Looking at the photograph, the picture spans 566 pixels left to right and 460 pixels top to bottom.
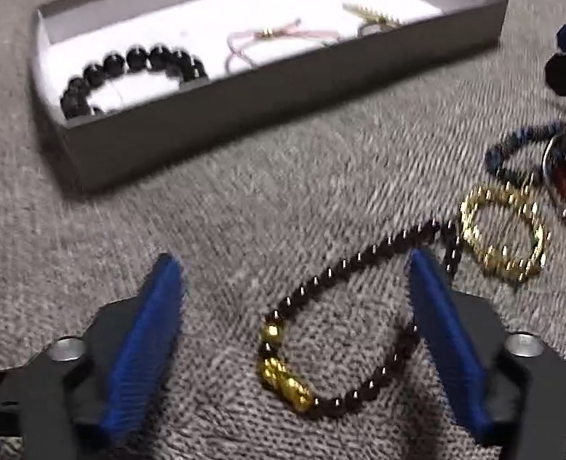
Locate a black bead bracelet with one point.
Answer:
[133, 75]

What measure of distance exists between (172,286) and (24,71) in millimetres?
245

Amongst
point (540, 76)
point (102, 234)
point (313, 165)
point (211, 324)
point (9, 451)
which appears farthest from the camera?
point (540, 76)

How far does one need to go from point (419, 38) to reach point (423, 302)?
178 millimetres

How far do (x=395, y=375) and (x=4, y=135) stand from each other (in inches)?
8.69

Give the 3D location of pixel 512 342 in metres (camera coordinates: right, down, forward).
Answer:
(0.042, 0.023, 0.075)

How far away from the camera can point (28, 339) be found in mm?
125

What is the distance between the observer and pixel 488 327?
3.28 inches

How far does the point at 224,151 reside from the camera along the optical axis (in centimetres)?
19.2

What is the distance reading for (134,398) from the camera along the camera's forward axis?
0.258 feet

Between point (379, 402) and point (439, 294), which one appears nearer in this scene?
point (439, 294)

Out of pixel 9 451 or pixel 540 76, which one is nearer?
pixel 9 451

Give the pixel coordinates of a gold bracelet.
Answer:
(504, 235)

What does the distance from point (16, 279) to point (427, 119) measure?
0.192 m

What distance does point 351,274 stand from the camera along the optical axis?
0.470ft

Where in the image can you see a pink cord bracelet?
(260,42)

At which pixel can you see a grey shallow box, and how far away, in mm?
[268, 111], 203 mm

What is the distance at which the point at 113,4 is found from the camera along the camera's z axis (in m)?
0.293

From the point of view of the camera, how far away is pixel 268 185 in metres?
0.174

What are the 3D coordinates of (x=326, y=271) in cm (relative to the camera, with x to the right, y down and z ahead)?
(1.4, 1.3, 14.2)

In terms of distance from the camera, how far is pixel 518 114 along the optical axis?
207 millimetres
